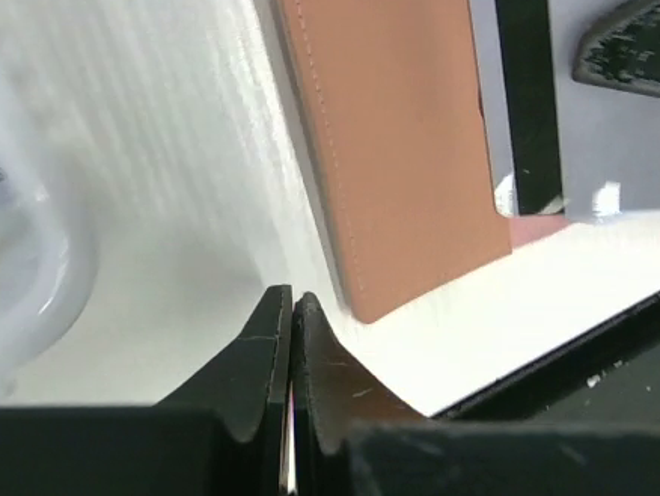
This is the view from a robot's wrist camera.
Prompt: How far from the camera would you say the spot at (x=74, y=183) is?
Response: 132 mm

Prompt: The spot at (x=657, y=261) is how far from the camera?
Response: 232 mm

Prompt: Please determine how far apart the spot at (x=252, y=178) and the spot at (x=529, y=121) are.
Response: 79 mm

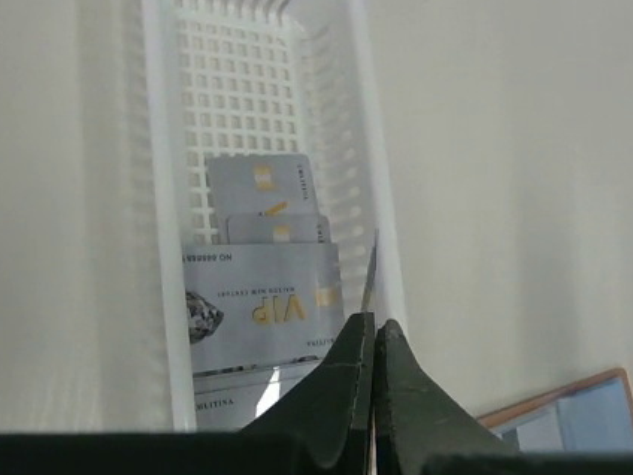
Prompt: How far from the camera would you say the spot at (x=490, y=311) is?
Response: 344 mm

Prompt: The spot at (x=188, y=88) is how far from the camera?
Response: 276 mm

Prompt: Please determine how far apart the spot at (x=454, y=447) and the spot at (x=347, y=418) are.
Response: 17 mm

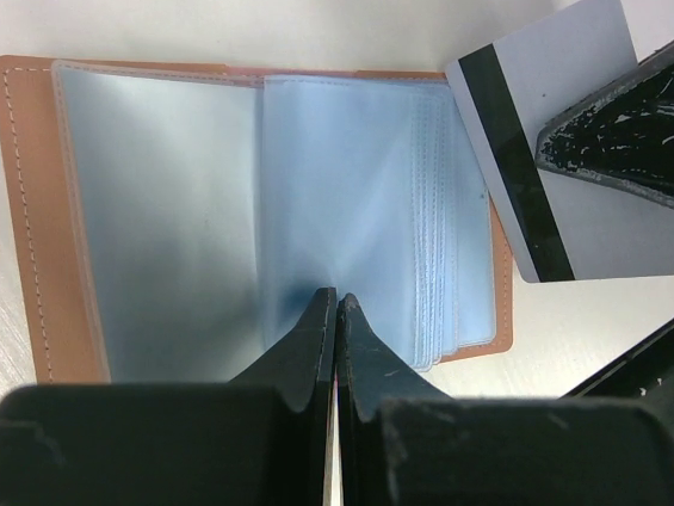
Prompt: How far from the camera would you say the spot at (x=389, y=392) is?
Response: 75 mm

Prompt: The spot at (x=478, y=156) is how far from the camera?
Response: 163 mm

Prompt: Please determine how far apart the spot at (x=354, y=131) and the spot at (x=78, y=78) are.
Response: 79 mm

